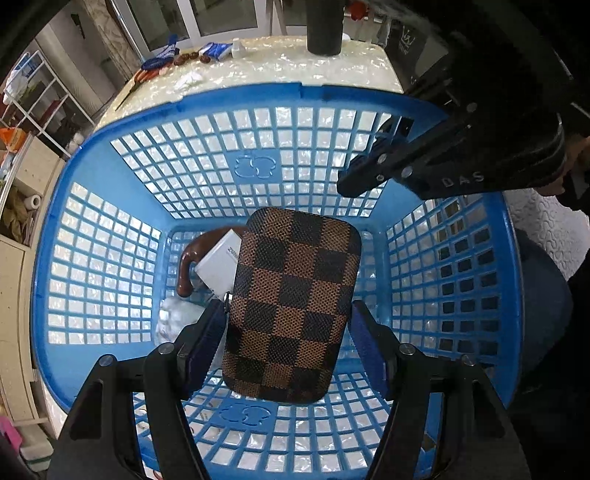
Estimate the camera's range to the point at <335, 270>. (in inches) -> Approx. 4.4 in
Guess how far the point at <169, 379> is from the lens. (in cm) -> Approx. 5.9 cm
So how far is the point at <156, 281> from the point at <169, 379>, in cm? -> Approx. 17.3 cm
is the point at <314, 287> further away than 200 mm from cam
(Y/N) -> N
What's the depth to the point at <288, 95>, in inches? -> Approx. 3.7 in
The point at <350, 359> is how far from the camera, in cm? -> Approx. 18.0 cm
